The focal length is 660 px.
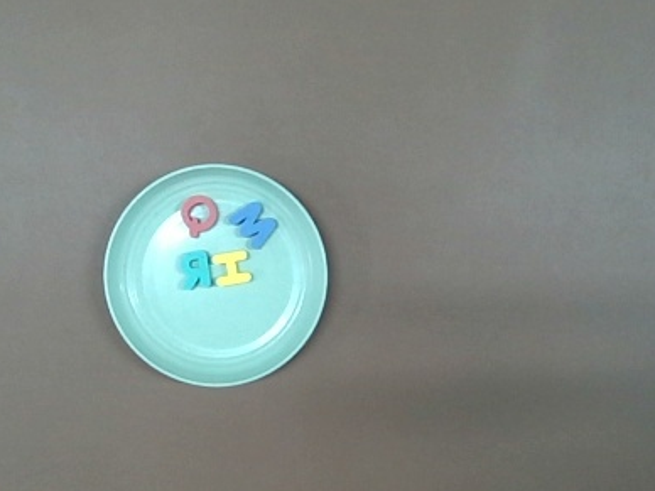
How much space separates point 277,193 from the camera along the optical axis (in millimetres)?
590

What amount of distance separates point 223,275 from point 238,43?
21.0 centimetres

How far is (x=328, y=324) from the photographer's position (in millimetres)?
618

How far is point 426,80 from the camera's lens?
0.62m

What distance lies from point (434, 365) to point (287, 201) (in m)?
0.21

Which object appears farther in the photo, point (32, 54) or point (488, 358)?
point (488, 358)

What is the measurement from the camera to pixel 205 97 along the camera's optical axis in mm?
601

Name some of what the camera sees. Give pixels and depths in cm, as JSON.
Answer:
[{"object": "mint green plate", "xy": [232, 339], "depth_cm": 60.0}]

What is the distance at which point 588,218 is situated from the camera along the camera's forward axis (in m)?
0.65

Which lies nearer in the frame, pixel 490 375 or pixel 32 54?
pixel 32 54

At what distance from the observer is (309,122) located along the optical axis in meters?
0.61

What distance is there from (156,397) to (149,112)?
26.4 cm

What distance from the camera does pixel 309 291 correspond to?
60.0 centimetres

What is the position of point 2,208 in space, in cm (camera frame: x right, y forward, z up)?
(-29.7, 57.9, 3.5)

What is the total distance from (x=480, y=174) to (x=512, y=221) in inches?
2.13

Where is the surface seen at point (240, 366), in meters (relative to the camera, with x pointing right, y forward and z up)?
(-0.080, 0.591, -0.112)

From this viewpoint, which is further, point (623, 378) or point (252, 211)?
point (623, 378)

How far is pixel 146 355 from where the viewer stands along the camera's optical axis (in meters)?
0.57
